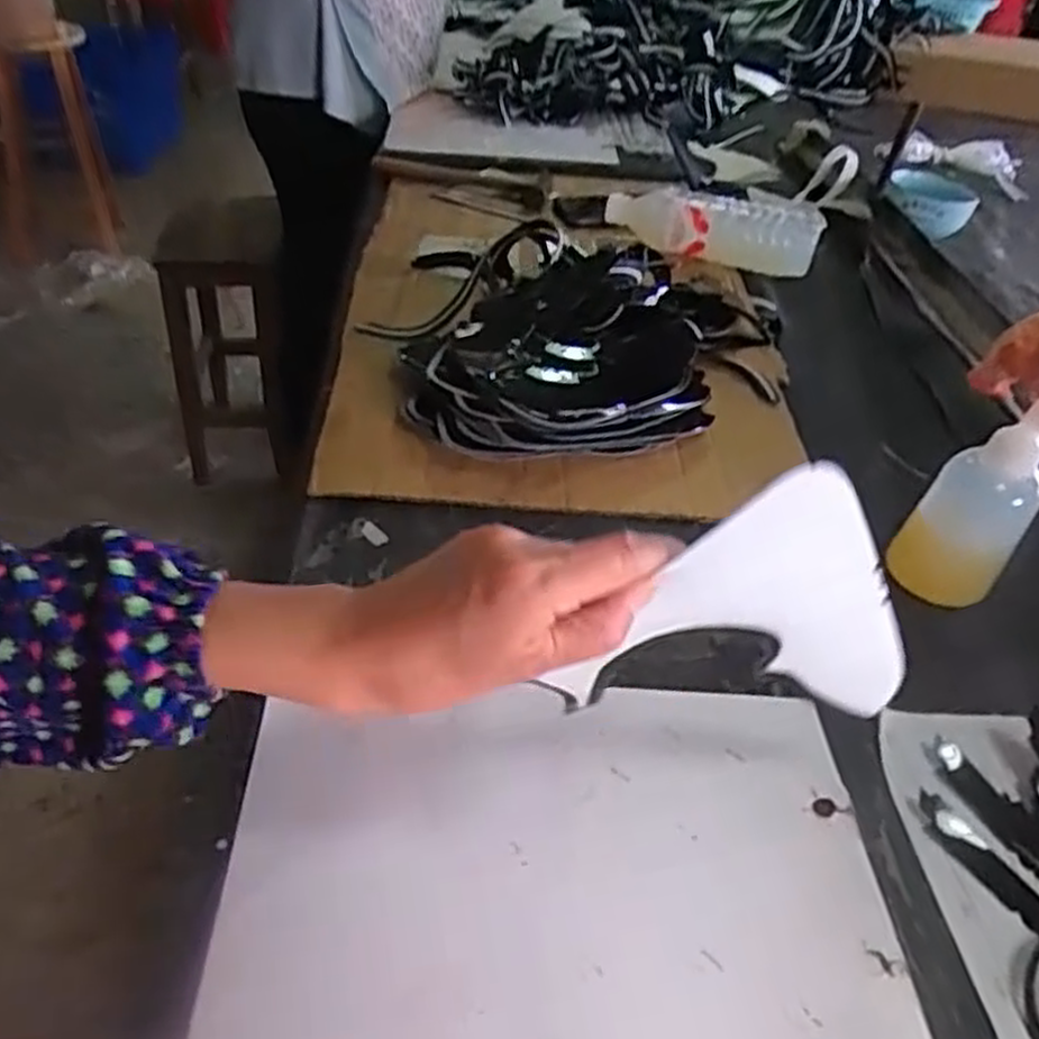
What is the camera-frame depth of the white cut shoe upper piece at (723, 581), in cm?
36.5
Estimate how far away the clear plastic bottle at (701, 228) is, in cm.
95.9
